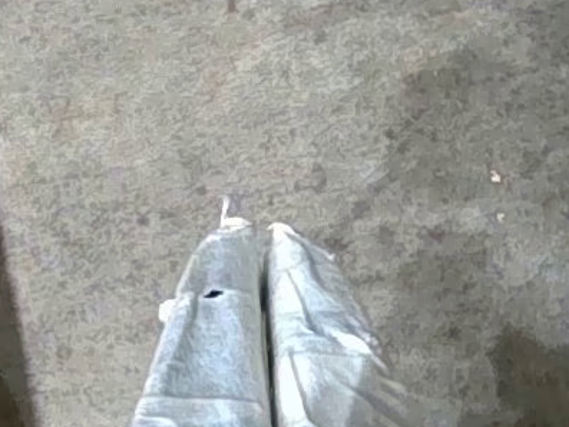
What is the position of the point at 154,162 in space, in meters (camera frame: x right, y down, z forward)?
(-0.077, -0.029, 0.536)

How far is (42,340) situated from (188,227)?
0.359 ft

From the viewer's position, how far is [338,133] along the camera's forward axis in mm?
544

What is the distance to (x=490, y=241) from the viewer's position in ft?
1.812

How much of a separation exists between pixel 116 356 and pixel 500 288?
22.7 centimetres

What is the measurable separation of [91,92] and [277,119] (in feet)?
0.355

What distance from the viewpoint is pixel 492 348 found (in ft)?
1.817

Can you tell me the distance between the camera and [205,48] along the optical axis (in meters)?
0.537

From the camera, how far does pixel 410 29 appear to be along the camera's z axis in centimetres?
54.6

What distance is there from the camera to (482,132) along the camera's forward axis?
551 mm

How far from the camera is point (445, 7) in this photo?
548mm

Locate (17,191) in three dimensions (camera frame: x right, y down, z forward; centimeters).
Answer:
(-15.6, -1.3, 52.9)

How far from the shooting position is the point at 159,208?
0.536 metres

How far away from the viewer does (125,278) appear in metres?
0.535

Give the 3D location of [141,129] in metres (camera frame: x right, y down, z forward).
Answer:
(-0.084, -0.047, 0.535)
